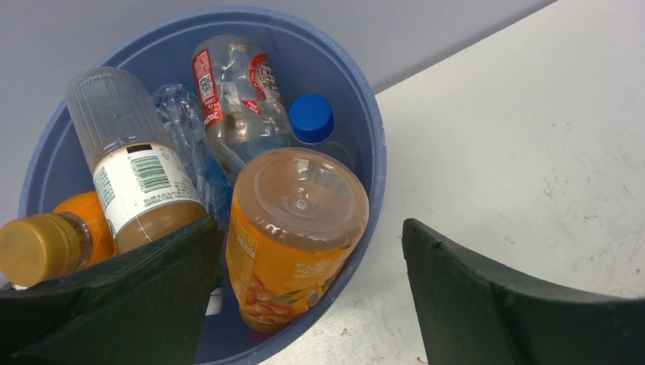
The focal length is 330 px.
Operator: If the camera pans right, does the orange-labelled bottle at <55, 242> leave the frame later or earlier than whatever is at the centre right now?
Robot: earlier
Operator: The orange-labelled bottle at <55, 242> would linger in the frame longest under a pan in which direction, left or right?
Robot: left
